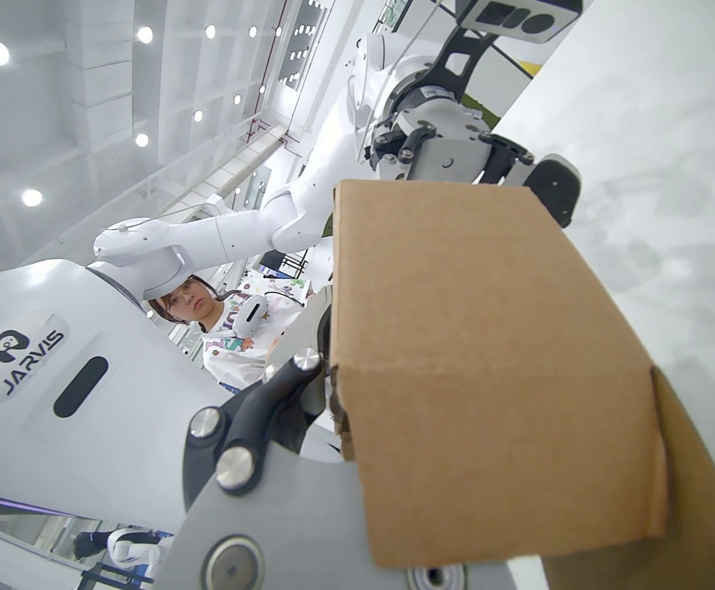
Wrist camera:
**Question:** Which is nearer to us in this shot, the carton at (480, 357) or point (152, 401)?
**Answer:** the carton at (480, 357)

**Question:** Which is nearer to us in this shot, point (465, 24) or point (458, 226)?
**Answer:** point (458, 226)

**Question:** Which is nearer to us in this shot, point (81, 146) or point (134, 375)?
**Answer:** point (134, 375)

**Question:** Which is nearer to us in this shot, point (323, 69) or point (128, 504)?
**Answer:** point (128, 504)

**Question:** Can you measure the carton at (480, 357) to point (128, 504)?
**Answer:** around 46 cm

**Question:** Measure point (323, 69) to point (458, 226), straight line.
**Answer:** around 747 cm

